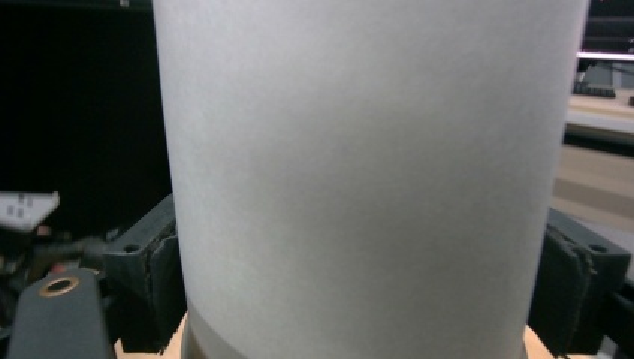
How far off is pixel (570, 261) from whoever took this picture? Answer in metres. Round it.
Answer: It's about 0.07 m away.
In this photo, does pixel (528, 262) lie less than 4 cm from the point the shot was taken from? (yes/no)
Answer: No.
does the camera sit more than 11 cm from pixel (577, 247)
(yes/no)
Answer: No.
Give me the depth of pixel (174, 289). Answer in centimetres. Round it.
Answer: I'd estimate 7 cm.
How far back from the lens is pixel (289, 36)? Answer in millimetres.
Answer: Depth: 43 mm.
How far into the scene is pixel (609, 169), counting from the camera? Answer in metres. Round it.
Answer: Roughly 1.14 m.
